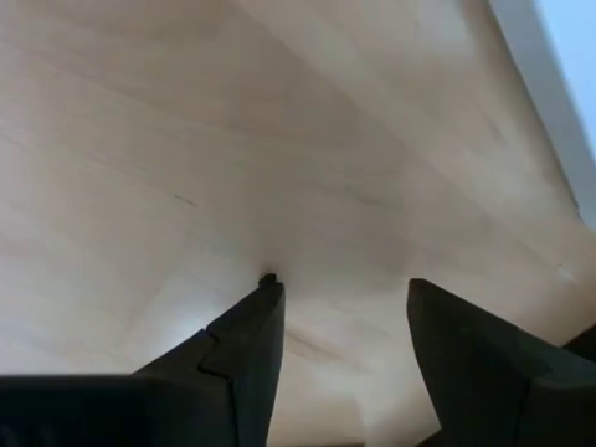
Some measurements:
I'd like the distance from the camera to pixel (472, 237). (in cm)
10.7 cm
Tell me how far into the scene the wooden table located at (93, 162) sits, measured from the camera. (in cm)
8.5 cm
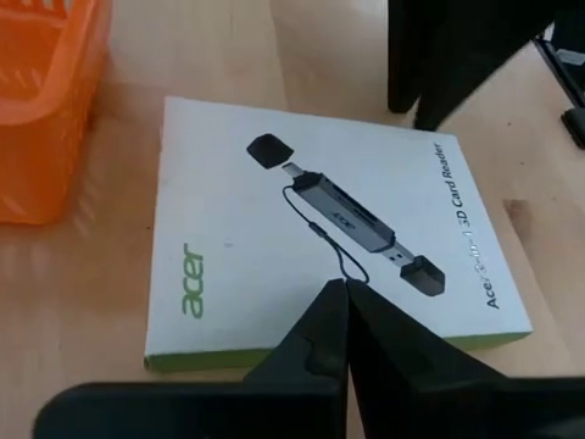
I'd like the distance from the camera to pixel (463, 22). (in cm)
15.0 cm
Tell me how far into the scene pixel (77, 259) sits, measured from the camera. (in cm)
12.6 cm
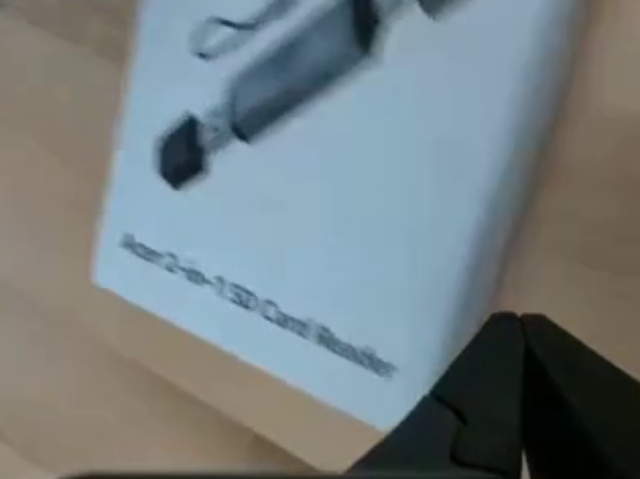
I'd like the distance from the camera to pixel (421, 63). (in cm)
11.4 cm
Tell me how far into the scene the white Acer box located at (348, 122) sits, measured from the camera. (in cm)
12.2 cm
